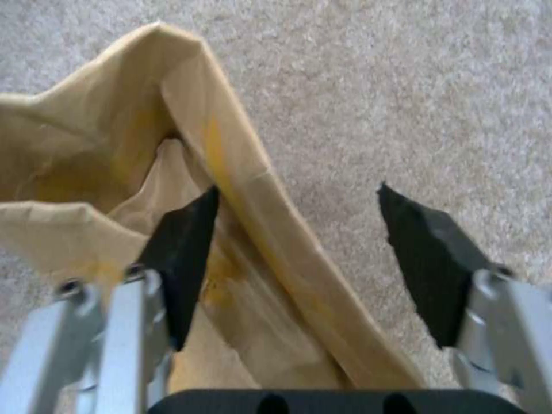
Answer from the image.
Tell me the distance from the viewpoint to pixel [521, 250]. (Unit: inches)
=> 6.6 in
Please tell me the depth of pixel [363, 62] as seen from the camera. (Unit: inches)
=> 7.1 in
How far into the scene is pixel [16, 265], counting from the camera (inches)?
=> 6.5 in
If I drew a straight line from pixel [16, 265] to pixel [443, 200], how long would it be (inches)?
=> 10.1 in
